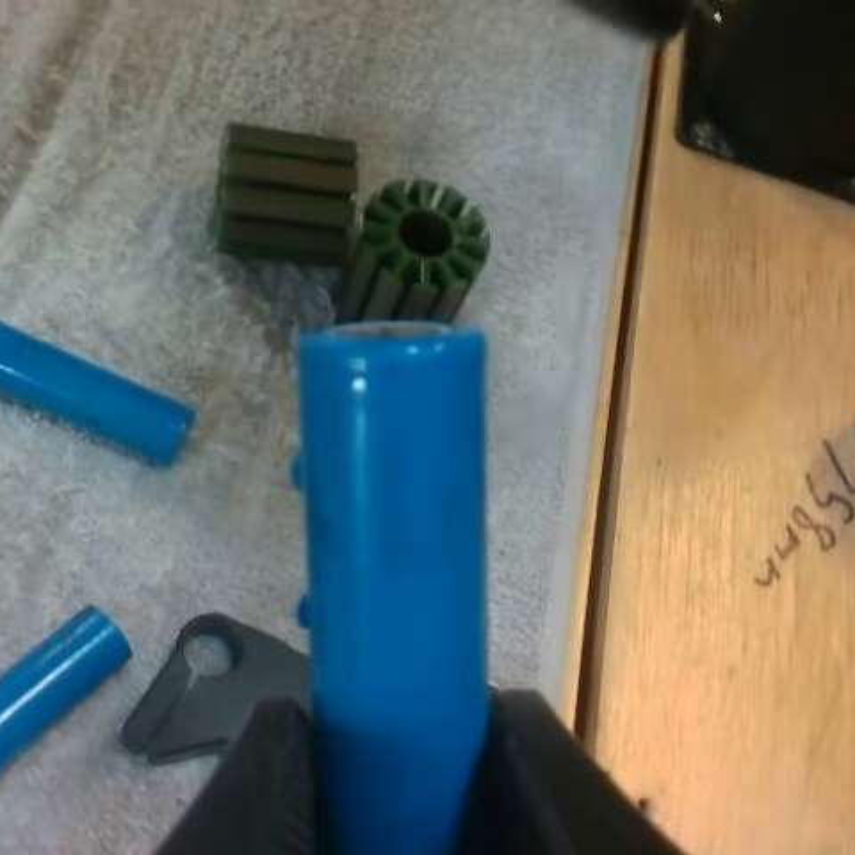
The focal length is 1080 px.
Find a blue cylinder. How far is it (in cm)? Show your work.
Location: (392, 392)
Endpoints: (311, 589), (486, 587)
Span in the image = sqrt((486 - 311)^2 + (589 - 587)^2) = 175 px
Real span ≈ 1.4 cm
Distance from the camera = focal length * real span / span in the image = 1080 * 1.4 / 175 = 8.6 cm
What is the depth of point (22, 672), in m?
0.267
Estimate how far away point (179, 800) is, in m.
0.275
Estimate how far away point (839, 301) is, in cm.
39.9
